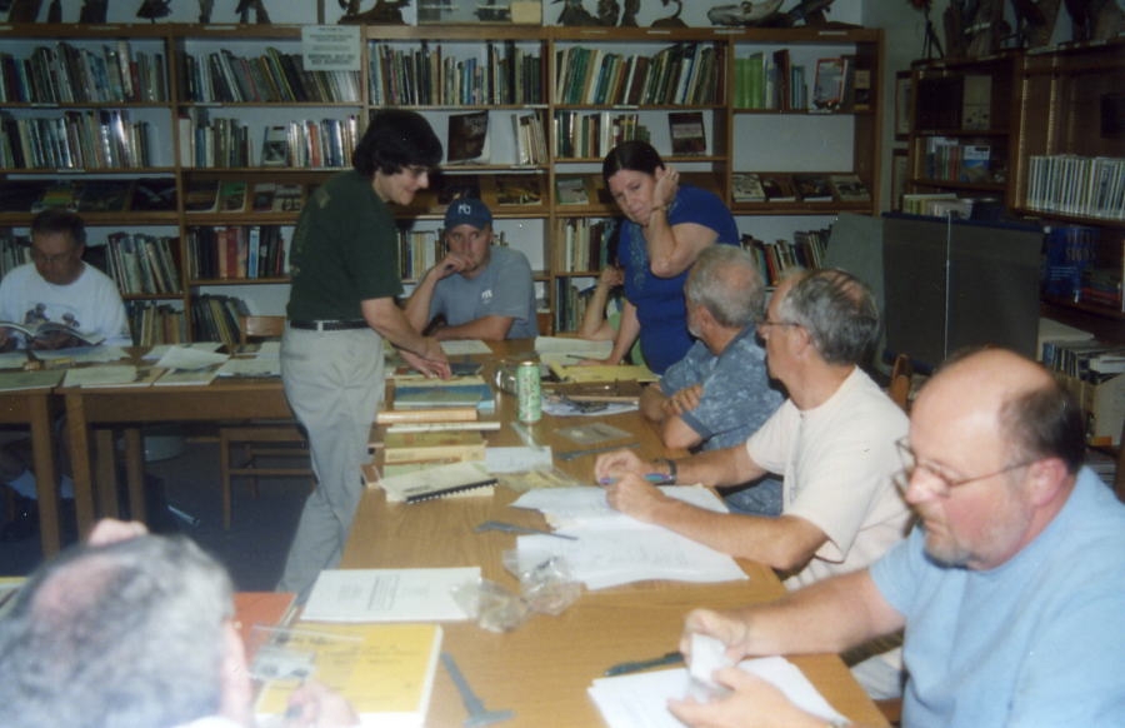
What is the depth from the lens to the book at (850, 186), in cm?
580.5
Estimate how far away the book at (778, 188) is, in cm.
573.8
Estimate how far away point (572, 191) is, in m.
5.641
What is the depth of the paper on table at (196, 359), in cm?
368.8
